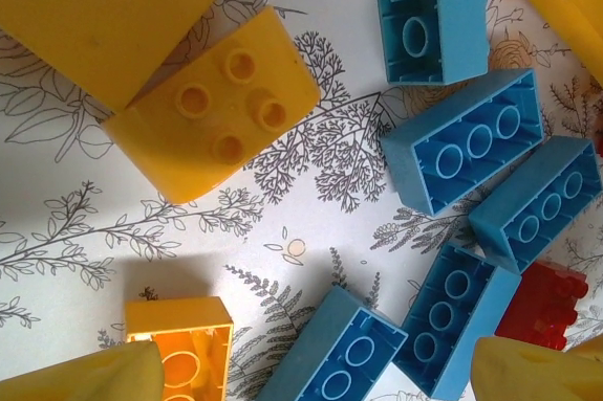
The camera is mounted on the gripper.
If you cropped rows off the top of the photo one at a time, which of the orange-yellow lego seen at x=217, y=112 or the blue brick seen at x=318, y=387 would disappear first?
the orange-yellow lego
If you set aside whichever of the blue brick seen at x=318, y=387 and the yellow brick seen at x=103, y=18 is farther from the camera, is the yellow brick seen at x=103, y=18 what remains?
yes
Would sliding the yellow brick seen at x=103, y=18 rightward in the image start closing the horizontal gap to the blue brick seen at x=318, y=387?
yes
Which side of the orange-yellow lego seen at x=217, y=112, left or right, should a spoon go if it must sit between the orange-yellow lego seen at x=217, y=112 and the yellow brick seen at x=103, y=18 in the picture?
left
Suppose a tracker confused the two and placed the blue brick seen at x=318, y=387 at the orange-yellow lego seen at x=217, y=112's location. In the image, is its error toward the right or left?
left
